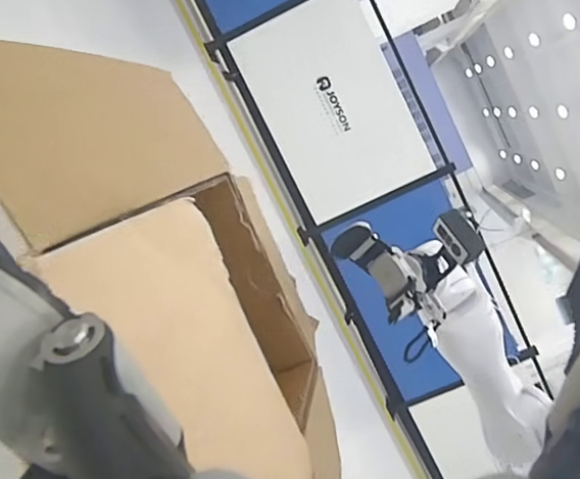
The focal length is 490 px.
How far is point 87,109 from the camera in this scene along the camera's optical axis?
0.33 metres

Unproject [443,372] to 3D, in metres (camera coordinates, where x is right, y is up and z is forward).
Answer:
(1.080, -0.940, 3.419)

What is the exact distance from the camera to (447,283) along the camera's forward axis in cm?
69.3

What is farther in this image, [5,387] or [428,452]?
[428,452]

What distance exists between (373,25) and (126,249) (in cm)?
317.2

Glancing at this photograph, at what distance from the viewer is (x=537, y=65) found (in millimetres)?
6209

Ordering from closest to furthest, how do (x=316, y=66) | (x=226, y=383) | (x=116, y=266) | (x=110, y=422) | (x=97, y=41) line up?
(x=110, y=422)
(x=116, y=266)
(x=226, y=383)
(x=97, y=41)
(x=316, y=66)

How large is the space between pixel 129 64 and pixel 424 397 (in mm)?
3520

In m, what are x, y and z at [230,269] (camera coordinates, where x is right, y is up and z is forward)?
(-0.063, -0.031, 0.545)

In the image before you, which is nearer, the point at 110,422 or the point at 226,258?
the point at 110,422

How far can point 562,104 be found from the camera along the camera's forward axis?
6.24 m

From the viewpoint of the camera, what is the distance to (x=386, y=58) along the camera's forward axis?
2.97 metres

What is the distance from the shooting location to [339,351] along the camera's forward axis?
133.06 inches

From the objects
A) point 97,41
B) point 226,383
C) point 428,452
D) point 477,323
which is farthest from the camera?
point 428,452

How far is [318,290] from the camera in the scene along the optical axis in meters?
3.58

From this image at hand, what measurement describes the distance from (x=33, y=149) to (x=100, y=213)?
0.05 m

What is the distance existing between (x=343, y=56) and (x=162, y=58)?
1.09 metres

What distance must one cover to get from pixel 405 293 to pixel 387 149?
2.60m

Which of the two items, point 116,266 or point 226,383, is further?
point 226,383

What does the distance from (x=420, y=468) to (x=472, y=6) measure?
5523mm

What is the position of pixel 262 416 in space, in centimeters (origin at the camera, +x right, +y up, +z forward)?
(-1.8, -11.9, 34.8)

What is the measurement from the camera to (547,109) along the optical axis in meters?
6.36

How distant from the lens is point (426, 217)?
3216 mm
